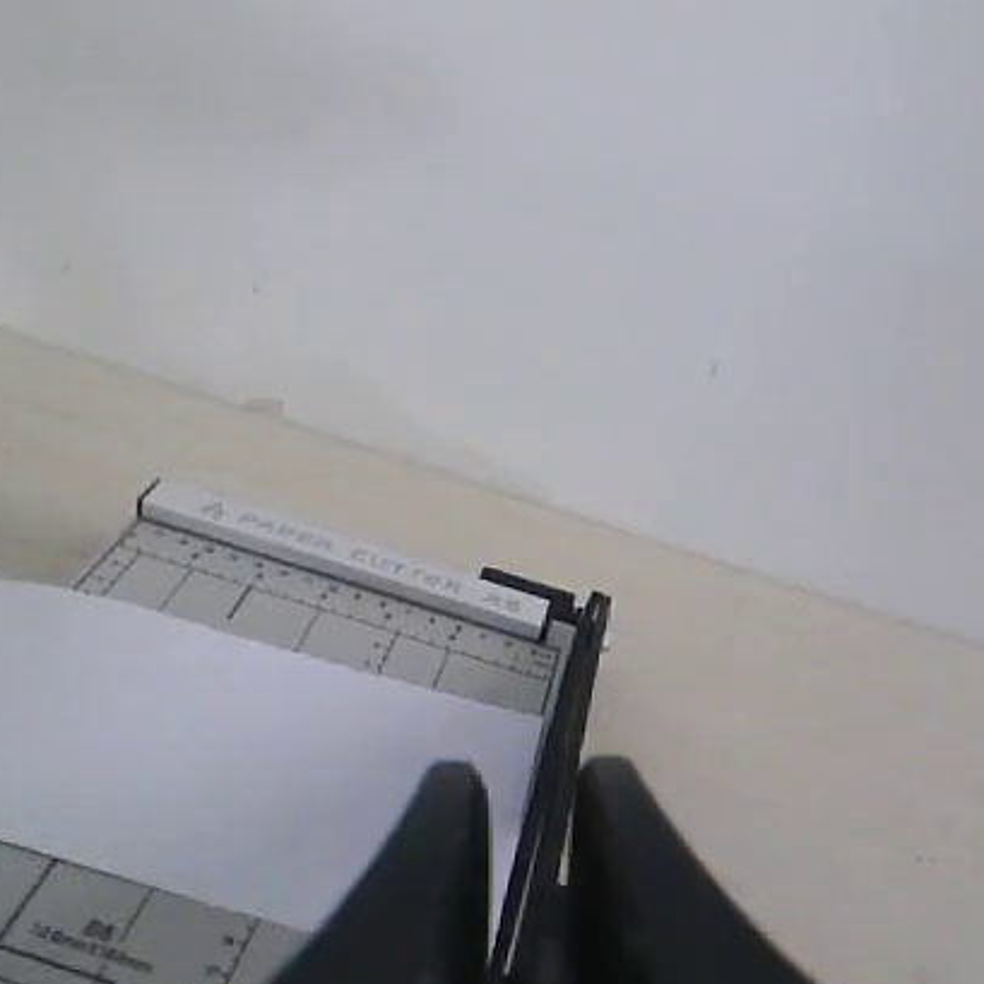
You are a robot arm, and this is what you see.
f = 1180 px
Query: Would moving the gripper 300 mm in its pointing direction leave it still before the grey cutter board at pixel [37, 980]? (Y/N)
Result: N
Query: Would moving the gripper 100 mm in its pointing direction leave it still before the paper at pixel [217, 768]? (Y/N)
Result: Y
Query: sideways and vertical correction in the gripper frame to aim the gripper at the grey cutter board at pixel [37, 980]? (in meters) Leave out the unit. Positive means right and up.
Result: (-0.122, -0.138)
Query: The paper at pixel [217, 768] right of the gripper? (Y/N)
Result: N
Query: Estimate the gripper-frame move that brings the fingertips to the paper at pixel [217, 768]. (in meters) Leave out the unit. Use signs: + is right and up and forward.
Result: (-0.095, -0.126, 0.218)
